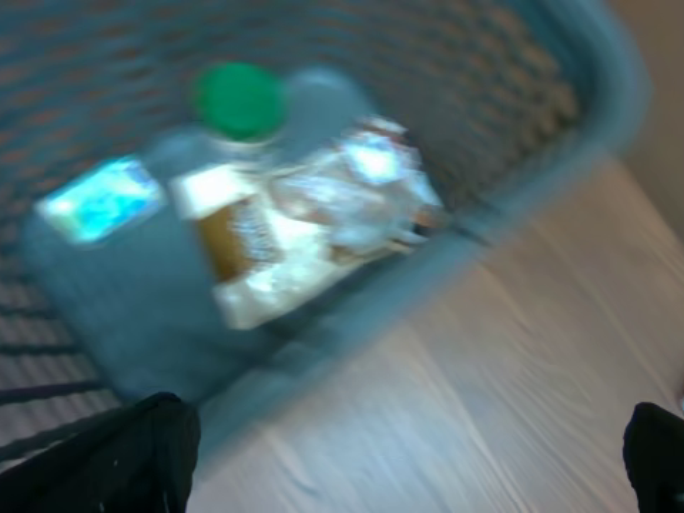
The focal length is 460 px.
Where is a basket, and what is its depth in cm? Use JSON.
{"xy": [509, 79], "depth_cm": 35.1}
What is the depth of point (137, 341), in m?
0.399
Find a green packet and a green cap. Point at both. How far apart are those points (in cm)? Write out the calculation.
Green packet: at (116, 194), depth ≈ 39.9 cm
Green cap: at (240, 90), depth ≈ 38.7 cm
Difference across the image ≈ 14.1 cm
Depth difference = 39.9 − 38.7 = 1.2 cm
Distance = √(difference across the image² + depth difference²) = √(14.1² + 1.2²) = 14.2 cm
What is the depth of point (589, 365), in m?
0.534
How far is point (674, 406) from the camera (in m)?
0.548
